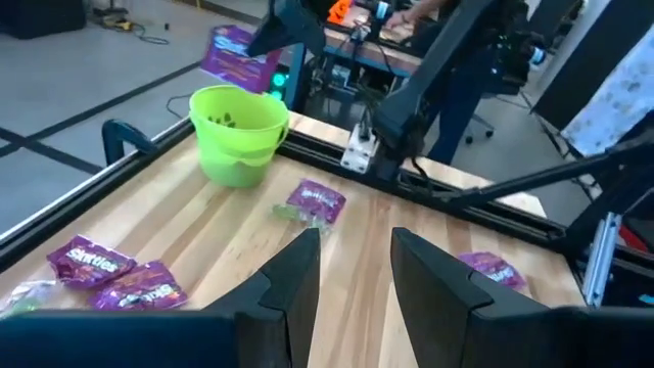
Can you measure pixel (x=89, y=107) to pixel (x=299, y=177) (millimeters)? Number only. 2176
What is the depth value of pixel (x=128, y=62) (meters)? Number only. 2.738
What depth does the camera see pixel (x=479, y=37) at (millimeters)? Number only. 517
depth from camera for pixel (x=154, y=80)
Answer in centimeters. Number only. 261.1
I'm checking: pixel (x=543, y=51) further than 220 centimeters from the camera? no
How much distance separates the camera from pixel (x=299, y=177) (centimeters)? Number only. 59.1
